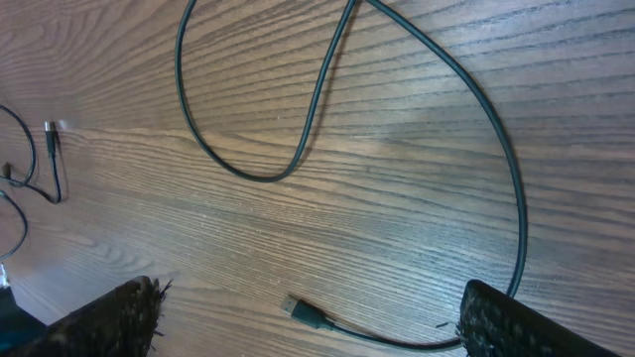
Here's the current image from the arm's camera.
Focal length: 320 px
> Tell me the distance from the viewpoint to the surface at [527, 174].
17.3 cm.
> What's the length of the vector from the surface at [508, 193] to the surface at [527, 174]?
1.4 cm.
> depth check: the surface at [260, 108] vs the surface at [473, 145], which is farther
The surface at [260, 108].
> Depth of the surface at [508, 193] from the viewer?
18.0 cm.
> how far away is the surface at [365, 156] from the surface at [473, 145]
6.6 cm.
> I want to know how far the surface at [442, 177] is from the camera.
19.6 cm.
> Depth reading at the surface at [365, 156]?
21.7 cm.
